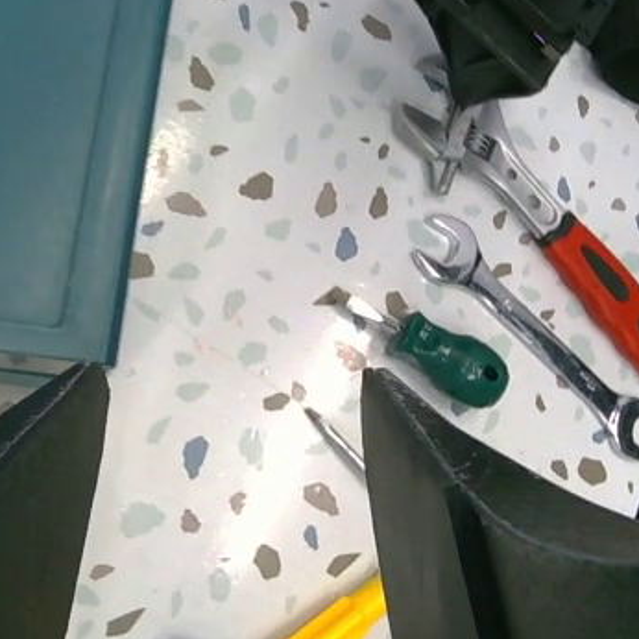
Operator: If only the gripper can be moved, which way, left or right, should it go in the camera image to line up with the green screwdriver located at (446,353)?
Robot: right
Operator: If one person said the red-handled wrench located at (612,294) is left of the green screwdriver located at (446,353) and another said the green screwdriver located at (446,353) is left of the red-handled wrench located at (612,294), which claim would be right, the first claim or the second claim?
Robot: the second claim
